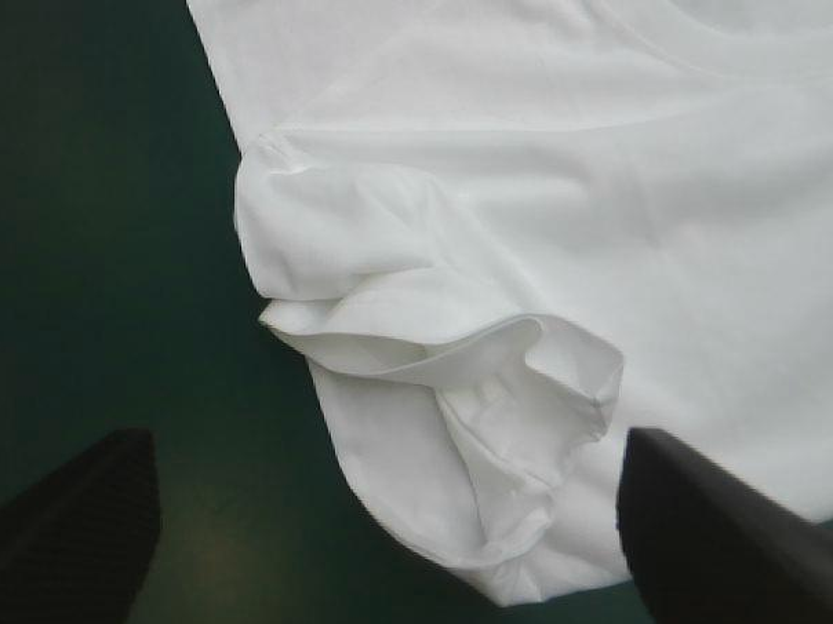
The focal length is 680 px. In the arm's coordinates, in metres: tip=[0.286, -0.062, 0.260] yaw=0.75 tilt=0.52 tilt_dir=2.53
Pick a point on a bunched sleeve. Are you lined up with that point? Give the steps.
Bunched sleeve: at (461, 358)
Spot straight below the gripper: (439, 425)
Error right in the picture ≈ 0.011 m
Error up in the picture ≈ 0.027 m
Picture right, in the arm's axes = (cos(yaw), sin(yaw)) = (cos(0.75), sin(0.75)) = (0.732, 0.682)
Picture up, in the arm's axes = (-sin(yaw), cos(yaw)) = (-0.682, 0.732)
Move = error right * picture right + error up * picture up = 0.011 * (0.732, 0.682) + 0.027 * (-0.682, 0.732) = (-0.010, 0.027) m
New position = tip + move = (0.286, -0.062) + (-0.010, 0.027) = (0.276, -0.035) m
Distance to move = sqrt((-0.010)^2 + 0.027^2) = 0.029 m
Lined up (within 0.02 m)? 0.029 >= 0.02, so no
